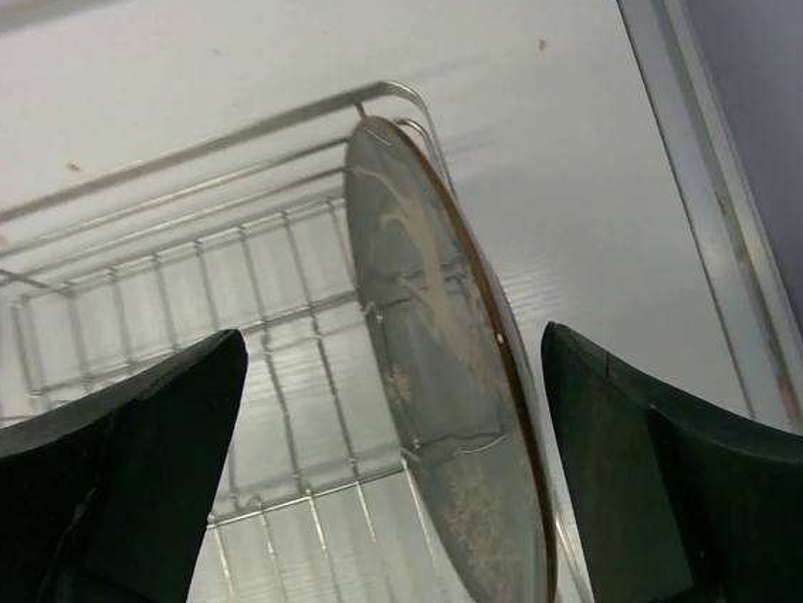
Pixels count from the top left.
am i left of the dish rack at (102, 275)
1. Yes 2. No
2. No
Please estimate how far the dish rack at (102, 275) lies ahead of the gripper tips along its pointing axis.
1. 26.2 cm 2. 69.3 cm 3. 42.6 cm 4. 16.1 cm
4. 16.1 cm
